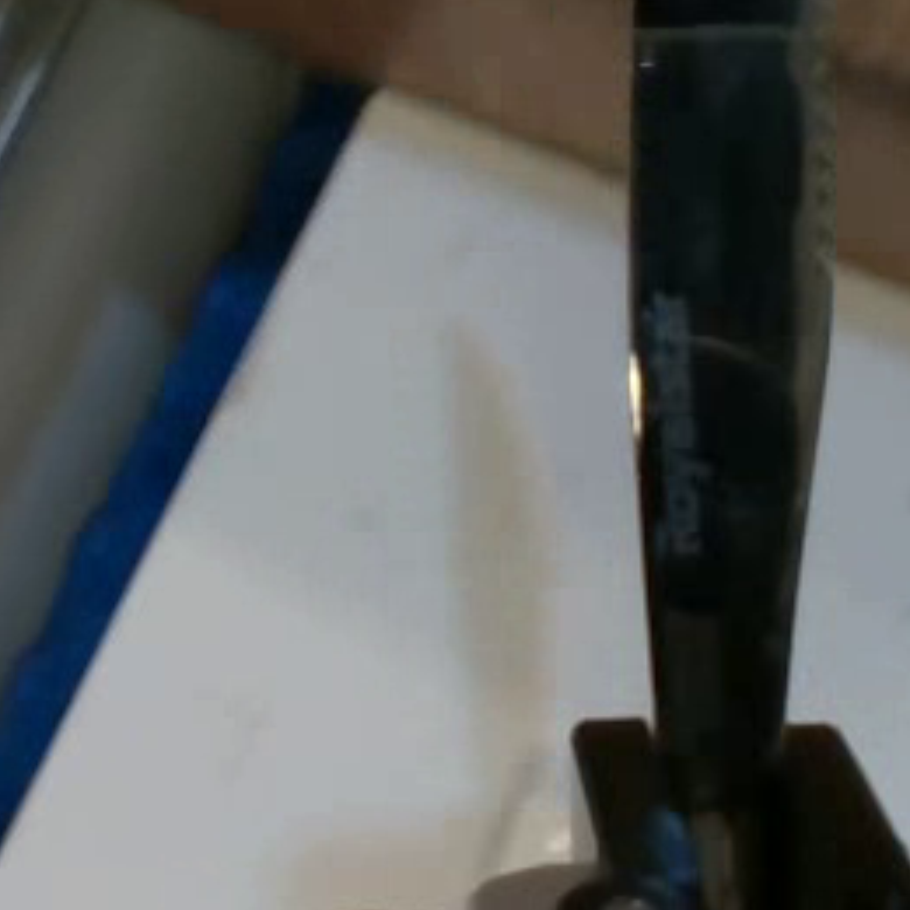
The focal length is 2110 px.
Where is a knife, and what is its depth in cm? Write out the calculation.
Position in the image: (733, 99)
Endpoints: (631, 309), (827, 309)
Size in the image = 827 - 631 = 196 px
Physical size ≈ 1.5 cm
Distance = focal length * physical size / size in the image = 2110 * 1.5 / 196 = 16.1 cm
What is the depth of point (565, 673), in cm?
47.5
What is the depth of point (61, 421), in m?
0.723
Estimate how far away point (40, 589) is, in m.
0.759
